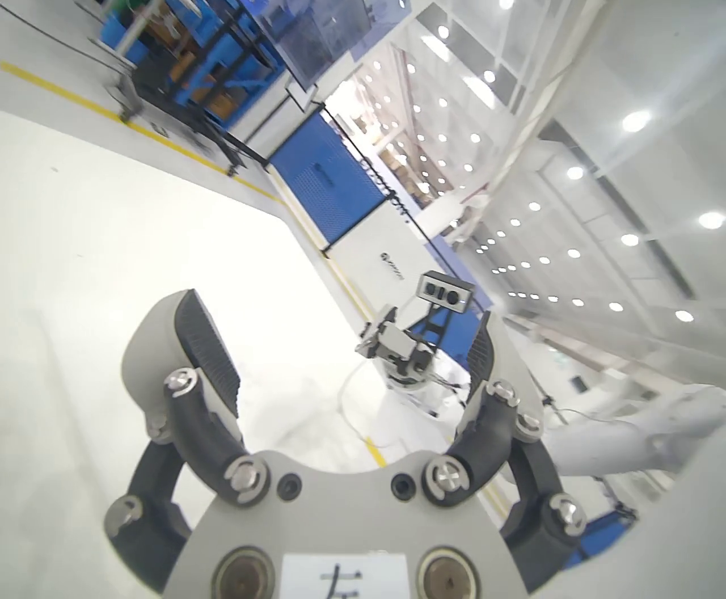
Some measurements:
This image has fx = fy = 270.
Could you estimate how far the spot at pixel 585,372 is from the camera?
544.8 cm.
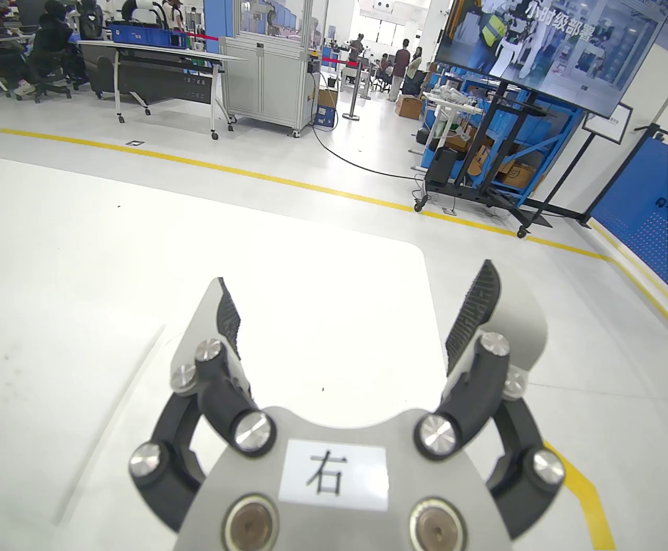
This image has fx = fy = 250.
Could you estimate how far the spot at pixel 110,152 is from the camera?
204.2 cm.
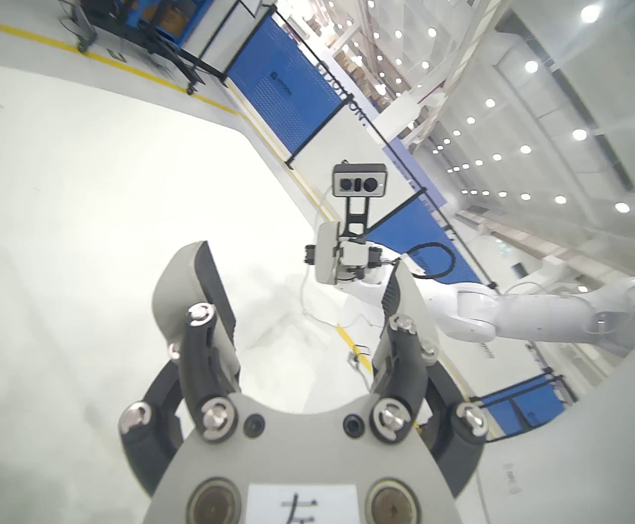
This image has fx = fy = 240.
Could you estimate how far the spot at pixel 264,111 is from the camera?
319.6 cm.
